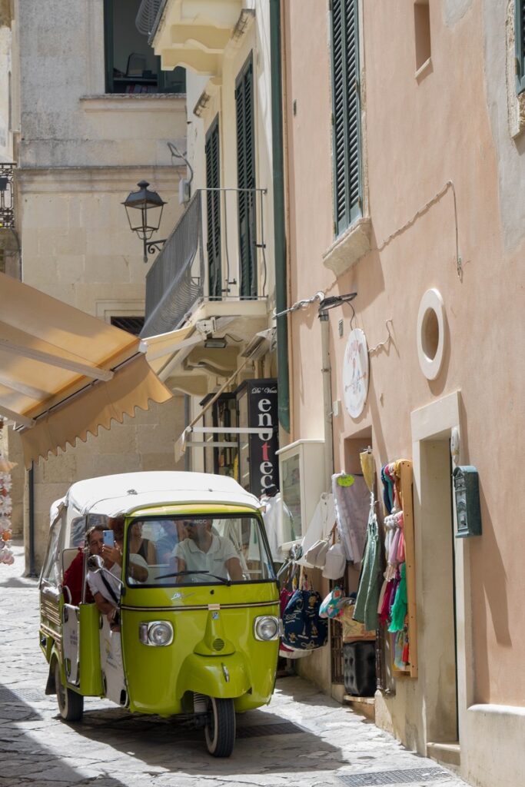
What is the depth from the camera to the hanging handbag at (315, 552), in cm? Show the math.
Edge pixels: (327, 538), (319, 569)
Physical size across the line of sight: about 27.9 cm
Size in the image = sqrt((327 - 319)^2 + (569 - 538)^2) = 32 px
Focal length: about 1350 px
Depth = focal length * physical size / size in the image = 1350 * 27.9 / 32 = 1177.0 cm
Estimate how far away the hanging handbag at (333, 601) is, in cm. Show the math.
Edge pixels: (342, 590), (321, 618)
Physical size across the line of sight: about 29.9 cm
Size in the image = sqrt((342 - 321)^2 + (618 - 590)^2) = 35 px
Depth = focal length * physical size / size in the image = 1350 * 29.9 / 35 = 1153.3 cm
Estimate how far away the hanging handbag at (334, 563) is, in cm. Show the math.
Edge pixels: (339, 542), (332, 580)
Physical size across the line of sight: about 34.2 cm
Size in the image = sqrt((339 - 332)^2 + (580 - 542)^2) = 39 px
Depth = focal length * physical size / size in the image = 1350 * 34.2 / 39 = 1183.8 cm
